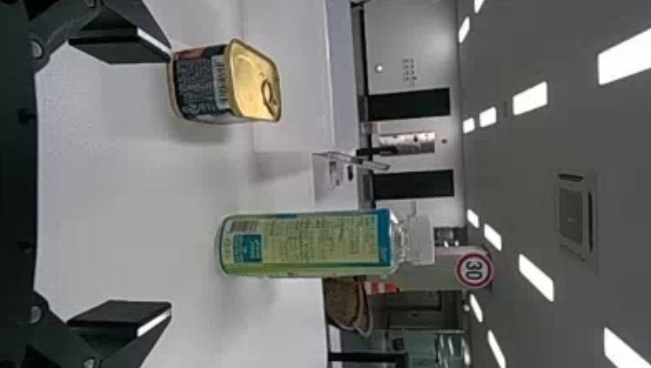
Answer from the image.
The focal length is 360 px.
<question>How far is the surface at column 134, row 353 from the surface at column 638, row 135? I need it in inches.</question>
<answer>Around 101.2 inches.</answer>
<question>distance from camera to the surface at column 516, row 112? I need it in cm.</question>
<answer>Around 411.5 centimetres.</answer>
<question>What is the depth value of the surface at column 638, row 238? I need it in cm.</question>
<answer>Around 194.8 centimetres.</answer>
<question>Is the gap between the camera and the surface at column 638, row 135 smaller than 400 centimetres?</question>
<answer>Yep.</answer>
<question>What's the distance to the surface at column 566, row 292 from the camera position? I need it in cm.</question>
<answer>Around 309.0 centimetres.</answer>
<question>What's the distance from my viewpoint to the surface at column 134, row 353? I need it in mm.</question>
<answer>Around 116 millimetres.</answer>
